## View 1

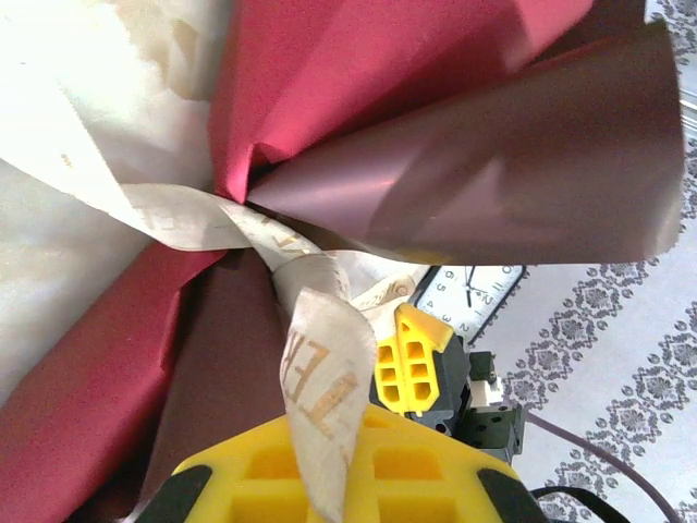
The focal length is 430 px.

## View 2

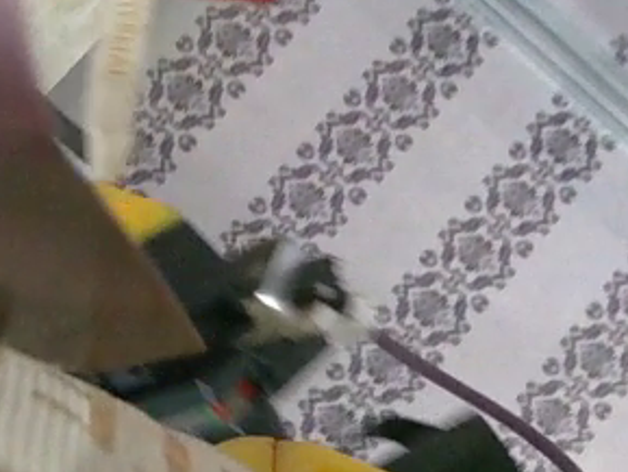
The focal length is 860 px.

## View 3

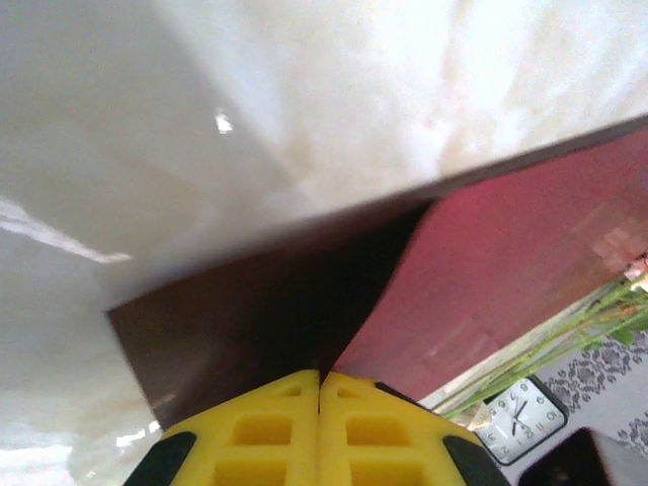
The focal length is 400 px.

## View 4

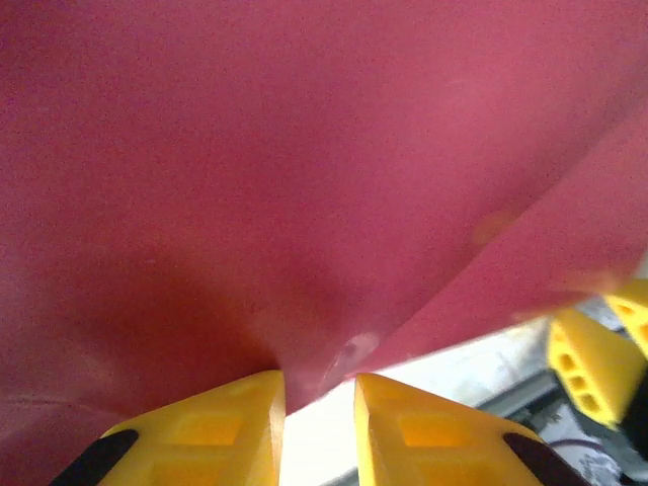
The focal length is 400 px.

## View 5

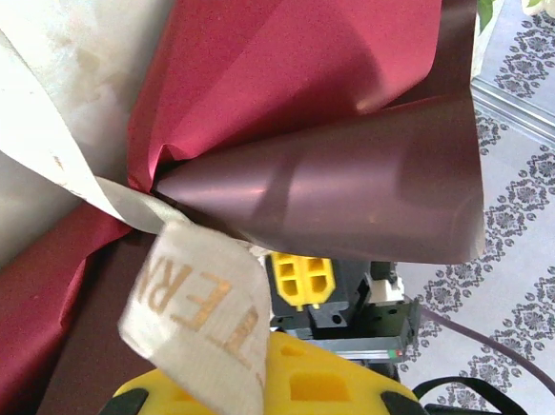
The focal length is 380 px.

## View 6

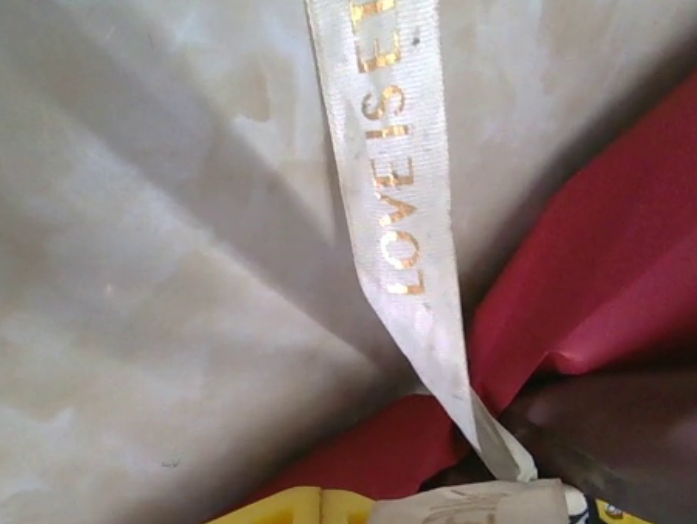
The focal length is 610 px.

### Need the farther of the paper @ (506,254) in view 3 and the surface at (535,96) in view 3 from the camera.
paper @ (506,254) in view 3

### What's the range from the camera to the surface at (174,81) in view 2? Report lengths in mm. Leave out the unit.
688

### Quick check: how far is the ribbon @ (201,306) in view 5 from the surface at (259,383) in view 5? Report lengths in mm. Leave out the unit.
16

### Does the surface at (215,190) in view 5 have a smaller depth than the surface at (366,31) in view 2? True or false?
True

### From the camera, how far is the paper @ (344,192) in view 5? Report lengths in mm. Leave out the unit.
118

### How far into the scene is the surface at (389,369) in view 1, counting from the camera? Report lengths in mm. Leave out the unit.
260

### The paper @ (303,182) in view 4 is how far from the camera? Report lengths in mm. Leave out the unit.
93

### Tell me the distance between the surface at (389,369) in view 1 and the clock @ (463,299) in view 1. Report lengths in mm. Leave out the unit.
346

